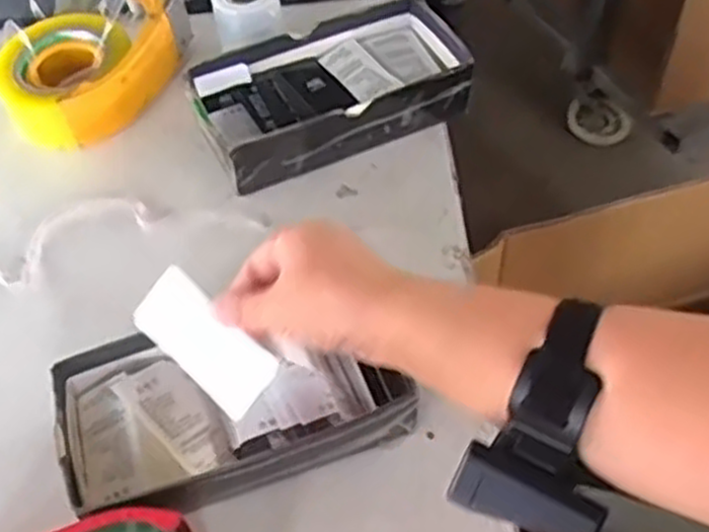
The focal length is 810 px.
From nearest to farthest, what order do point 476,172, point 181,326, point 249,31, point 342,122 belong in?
point 181,326 < point 342,122 < point 249,31 < point 476,172

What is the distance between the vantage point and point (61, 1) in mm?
820

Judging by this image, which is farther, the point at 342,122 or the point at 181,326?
the point at 342,122

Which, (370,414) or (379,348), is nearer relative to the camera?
(379,348)

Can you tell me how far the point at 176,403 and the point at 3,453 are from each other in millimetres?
123

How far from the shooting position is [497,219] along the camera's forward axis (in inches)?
82.58

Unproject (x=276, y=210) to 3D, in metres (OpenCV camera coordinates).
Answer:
(-0.063, -0.045, 0.654)

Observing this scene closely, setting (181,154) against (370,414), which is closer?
(370,414)

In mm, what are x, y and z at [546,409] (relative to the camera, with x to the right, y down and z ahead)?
(88, 66, 373)

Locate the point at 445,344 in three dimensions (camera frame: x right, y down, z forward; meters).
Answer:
(0.045, 0.039, 0.403)

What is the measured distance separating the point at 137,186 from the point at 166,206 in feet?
0.110

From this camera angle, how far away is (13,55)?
709 millimetres

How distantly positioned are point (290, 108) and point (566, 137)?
1390mm

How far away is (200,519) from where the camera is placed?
1.625 feet

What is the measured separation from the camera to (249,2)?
0.734 metres

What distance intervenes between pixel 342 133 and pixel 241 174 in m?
0.090

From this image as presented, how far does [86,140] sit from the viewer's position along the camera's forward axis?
69.2cm

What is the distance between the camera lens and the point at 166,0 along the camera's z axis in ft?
2.383

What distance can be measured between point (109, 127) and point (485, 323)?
42.8cm

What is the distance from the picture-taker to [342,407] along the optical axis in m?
0.509

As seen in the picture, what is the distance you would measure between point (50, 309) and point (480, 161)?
1539 mm

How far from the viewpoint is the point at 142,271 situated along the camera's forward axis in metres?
0.622

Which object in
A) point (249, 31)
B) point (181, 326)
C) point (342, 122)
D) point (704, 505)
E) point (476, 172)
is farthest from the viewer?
point (476, 172)
